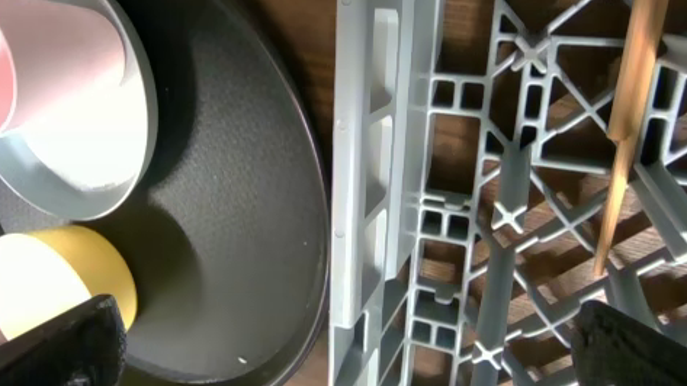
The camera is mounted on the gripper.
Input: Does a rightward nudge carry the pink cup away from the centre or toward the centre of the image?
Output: toward the centre
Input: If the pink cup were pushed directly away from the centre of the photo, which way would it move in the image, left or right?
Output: left
